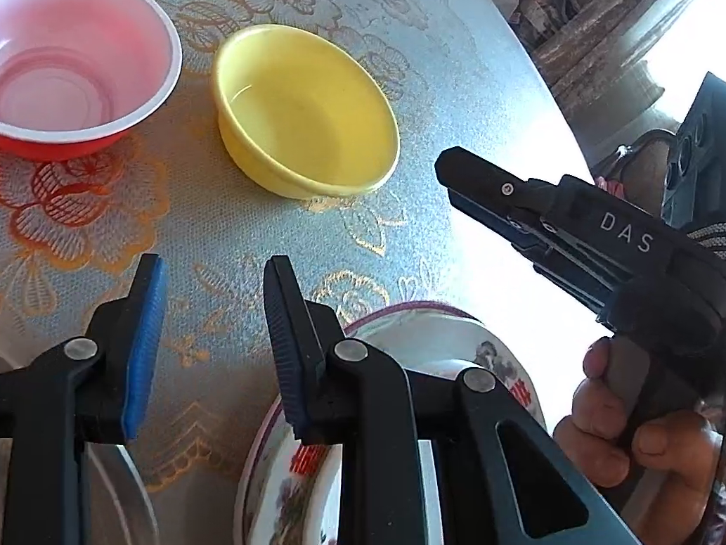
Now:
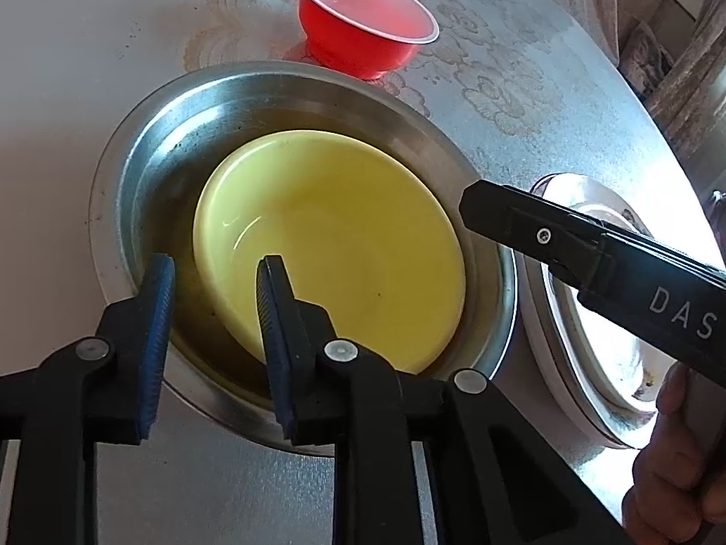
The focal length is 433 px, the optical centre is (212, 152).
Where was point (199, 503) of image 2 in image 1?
out of view
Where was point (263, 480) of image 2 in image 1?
out of view
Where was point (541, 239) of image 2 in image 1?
on the gripper
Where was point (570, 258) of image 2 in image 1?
on the gripper
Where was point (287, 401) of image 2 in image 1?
on the gripper
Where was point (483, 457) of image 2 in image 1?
on the gripper
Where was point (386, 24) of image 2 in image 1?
[116, 53]
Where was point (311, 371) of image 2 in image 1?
on the gripper
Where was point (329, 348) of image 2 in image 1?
on the gripper
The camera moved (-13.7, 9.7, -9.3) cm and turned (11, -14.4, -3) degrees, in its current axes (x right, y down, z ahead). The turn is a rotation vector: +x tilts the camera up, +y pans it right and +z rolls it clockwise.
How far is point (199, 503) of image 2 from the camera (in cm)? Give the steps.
Match in image 1: out of view, so can't triangulate
Estimated depth ≈ 12.1 cm
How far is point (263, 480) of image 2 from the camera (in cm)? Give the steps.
Match in image 1: out of view, so can't triangulate
Estimated depth ≈ 13.0 cm
